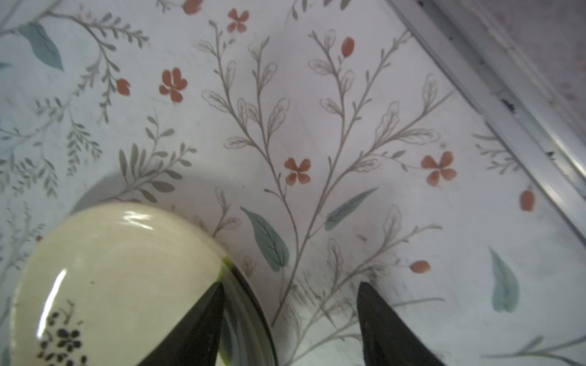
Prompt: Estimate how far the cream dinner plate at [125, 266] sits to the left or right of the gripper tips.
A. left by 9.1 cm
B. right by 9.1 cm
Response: A.

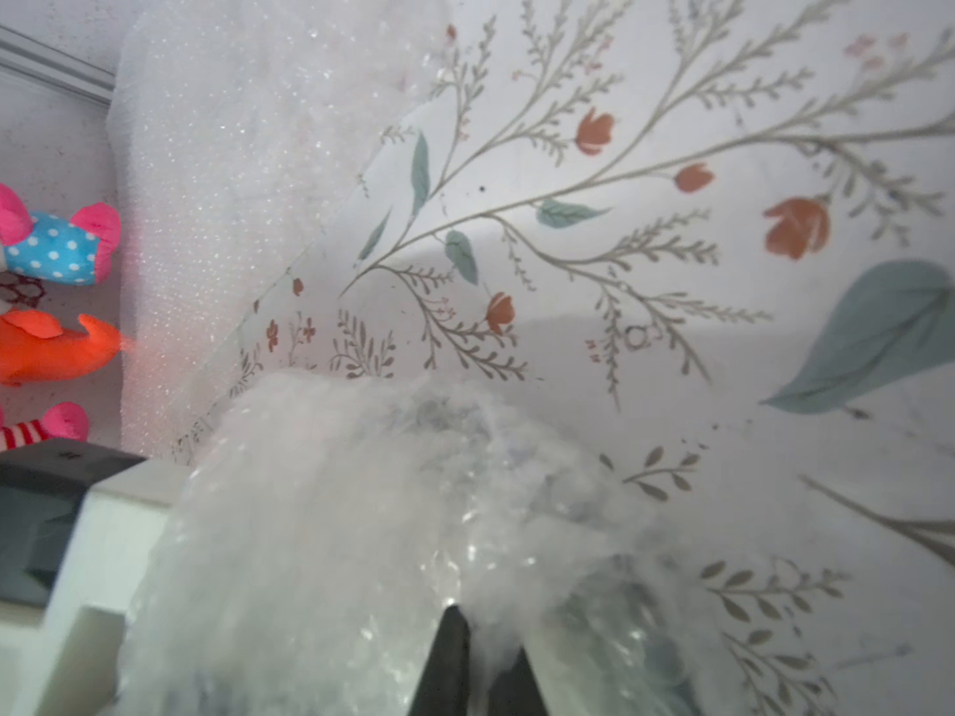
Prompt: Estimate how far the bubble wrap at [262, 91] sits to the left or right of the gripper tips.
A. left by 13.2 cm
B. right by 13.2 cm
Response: A.

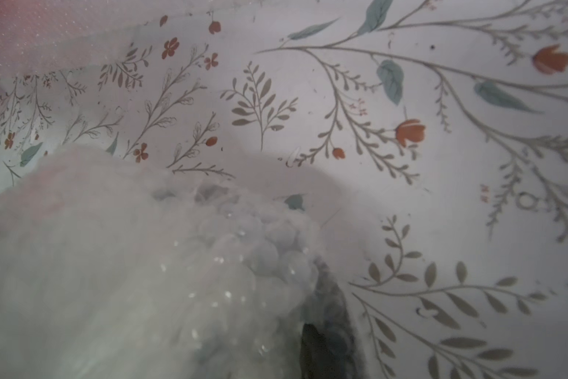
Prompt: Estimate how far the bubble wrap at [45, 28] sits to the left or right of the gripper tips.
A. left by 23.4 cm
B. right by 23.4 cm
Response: A.

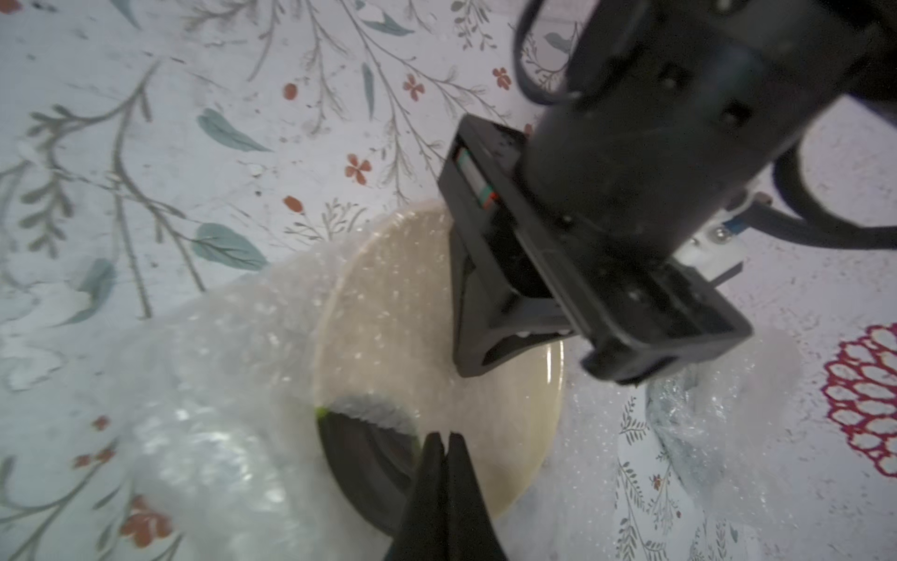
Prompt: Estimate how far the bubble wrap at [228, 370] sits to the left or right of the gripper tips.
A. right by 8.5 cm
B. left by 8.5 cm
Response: B.

